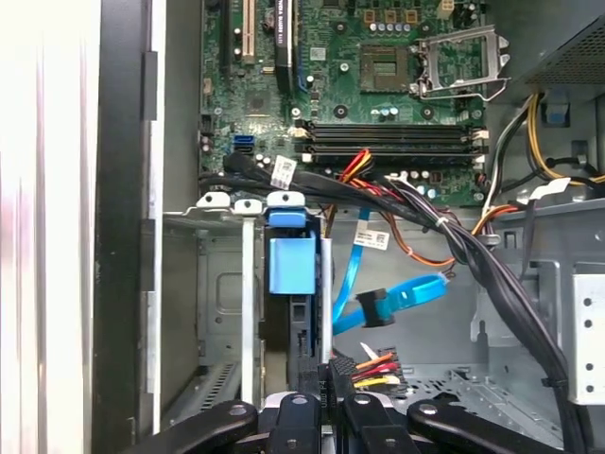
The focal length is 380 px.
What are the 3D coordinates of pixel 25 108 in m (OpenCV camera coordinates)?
(-0.249, -0.111, 0.335)

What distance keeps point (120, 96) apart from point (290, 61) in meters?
0.131

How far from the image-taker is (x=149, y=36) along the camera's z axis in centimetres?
16.7

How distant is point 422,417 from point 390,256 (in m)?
0.234

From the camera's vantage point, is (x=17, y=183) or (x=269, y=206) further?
(x=17, y=183)

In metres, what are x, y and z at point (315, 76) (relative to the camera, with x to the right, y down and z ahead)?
(0.013, -0.133, 0.321)

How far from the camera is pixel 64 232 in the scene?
0.334 metres

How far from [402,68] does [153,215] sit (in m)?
0.255

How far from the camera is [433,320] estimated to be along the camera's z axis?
1.086 ft

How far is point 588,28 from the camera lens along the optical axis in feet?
0.727

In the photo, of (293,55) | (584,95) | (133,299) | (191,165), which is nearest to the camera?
(133,299)

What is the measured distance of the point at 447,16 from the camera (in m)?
0.320

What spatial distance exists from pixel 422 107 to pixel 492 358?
0.726 feet

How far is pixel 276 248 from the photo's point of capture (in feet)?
0.577

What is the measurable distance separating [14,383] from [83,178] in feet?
0.628

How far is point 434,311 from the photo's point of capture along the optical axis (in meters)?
0.331

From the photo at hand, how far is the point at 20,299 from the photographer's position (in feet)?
1.087

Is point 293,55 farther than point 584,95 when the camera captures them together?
No

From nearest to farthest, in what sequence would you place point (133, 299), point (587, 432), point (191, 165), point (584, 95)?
point (133, 299), point (587, 432), point (191, 165), point (584, 95)

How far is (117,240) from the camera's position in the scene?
15.8 centimetres

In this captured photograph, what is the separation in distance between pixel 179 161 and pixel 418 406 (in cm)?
20.4

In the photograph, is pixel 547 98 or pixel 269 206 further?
pixel 547 98

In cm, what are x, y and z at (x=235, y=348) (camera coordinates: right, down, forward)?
(-5.6, 10.2, 32.4)
